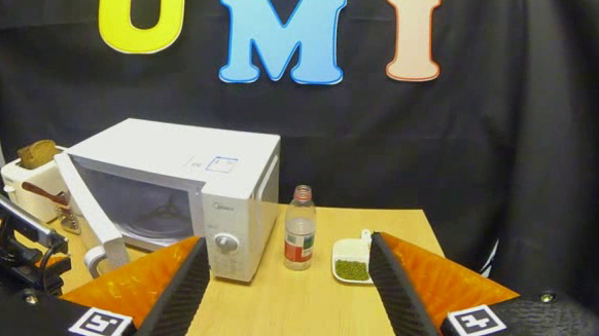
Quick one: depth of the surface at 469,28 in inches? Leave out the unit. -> 31.0
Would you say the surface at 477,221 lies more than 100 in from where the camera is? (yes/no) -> no
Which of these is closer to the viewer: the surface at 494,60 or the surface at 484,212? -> surface at 494,60
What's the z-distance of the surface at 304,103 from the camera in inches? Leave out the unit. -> 35.2
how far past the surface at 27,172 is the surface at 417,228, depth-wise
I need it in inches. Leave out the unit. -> 9.1
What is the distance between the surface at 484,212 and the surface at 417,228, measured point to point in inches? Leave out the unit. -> 15.6
